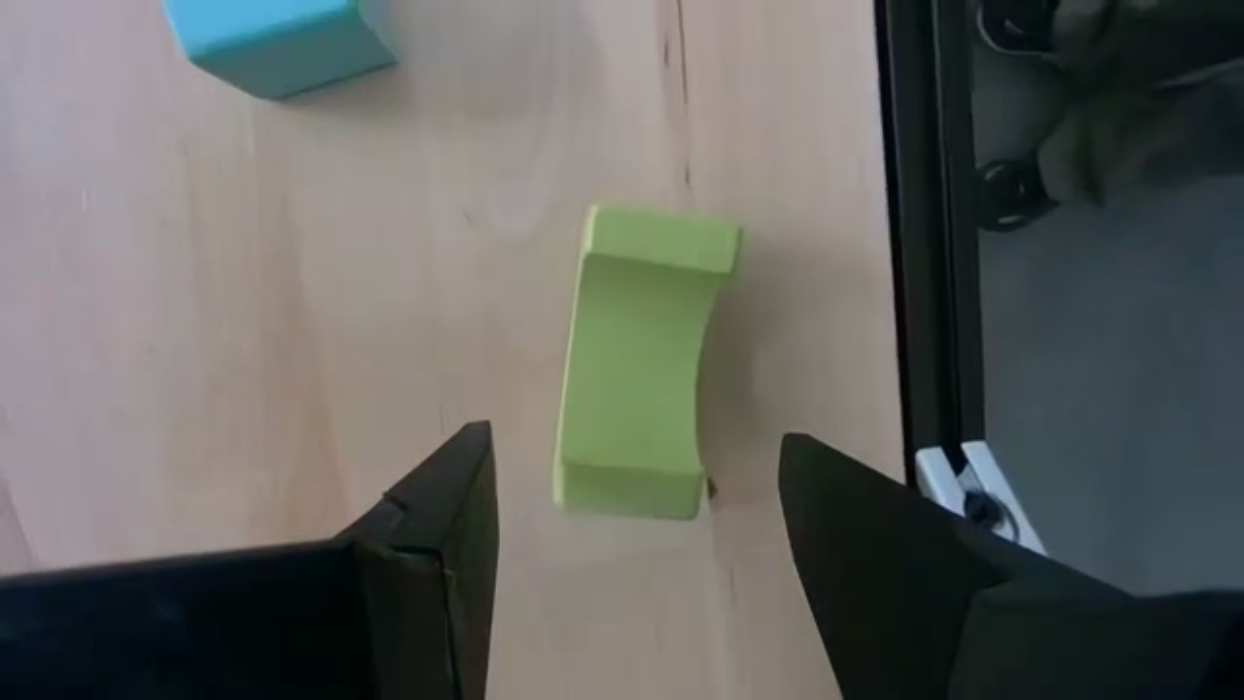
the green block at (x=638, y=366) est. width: 3 cm
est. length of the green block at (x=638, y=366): 6 cm
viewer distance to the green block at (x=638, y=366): 13 cm
